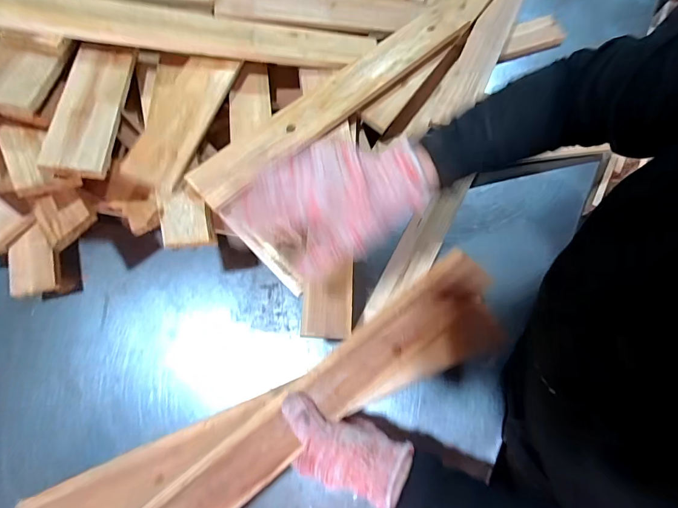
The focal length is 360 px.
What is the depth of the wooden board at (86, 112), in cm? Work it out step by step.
Edge pixels: (103, 46), (70, 175)
Physical span ~ 15.4 cm
Apparent span = sqrt((103 - 70)**2 + (175 - 46)**2) = 133 px
Depth = focal length * physical span / apparent span = 360 * 15.4 / 133 = 41.7 cm
